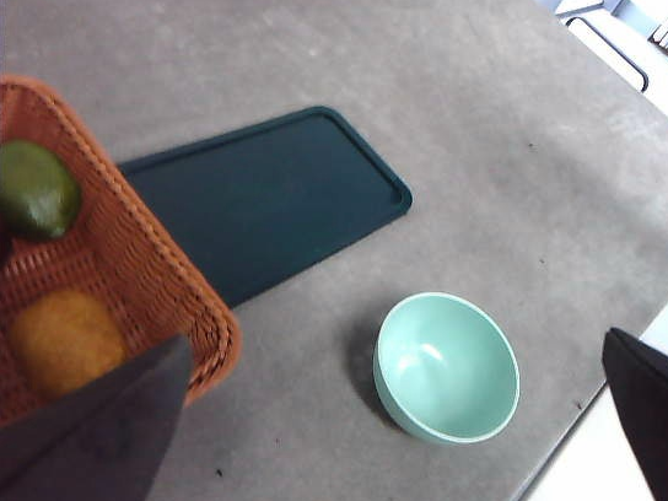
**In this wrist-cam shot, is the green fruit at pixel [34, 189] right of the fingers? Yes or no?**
no

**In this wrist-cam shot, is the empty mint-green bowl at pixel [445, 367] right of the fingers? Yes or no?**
yes

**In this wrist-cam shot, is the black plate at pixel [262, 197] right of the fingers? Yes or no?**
no

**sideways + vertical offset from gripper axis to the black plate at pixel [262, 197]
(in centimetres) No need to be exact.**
left by 13 centimetres and down by 10 centimetres

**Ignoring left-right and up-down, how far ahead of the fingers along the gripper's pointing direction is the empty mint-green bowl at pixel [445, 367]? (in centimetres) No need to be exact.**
around 29 centimetres

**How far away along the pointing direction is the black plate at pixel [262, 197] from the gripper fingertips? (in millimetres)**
around 388 millimetres

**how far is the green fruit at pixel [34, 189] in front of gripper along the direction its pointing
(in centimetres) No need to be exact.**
around 26 centimetres

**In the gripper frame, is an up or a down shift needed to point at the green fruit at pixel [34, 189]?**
down

